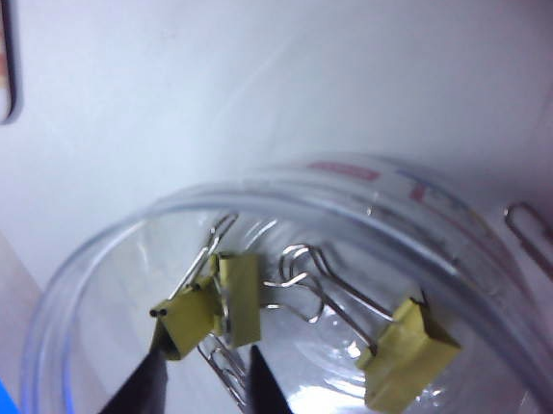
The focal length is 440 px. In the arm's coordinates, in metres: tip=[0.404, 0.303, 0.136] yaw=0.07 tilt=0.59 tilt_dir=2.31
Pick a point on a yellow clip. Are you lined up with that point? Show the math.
Yellow clip: at (416, 349)
Where the gripper would land: (275, 291)
Error right in the picture ≈ 0.041 m
Error up in the picture ≈ -0.004 m
Picture right, in the arm's axes = (cos(yaw), sin(yaw)) = (cos(0.07), sin(0.07)) = (0.998, 0.070)
Picture up, in the arm's axes = (-sin(yaw), cos(yaw)) = (-0.070, 0.998)
Move = error right * picture right + error up * picture up = 0.041 * (0.998, 0.070) + (-0.004) * (-0.070, 0.998) = (0.041, -0.001) m
Goal = tip + move = (0.404, 0.303) + (0.041, -0.001) = (0.445, 0.302) m
Distance to move = sqrt(0.041^2 + (-0.001)^2) = 0.041 m
Lined up (within 0.02 m)? 0.041 >= 0.02, so no
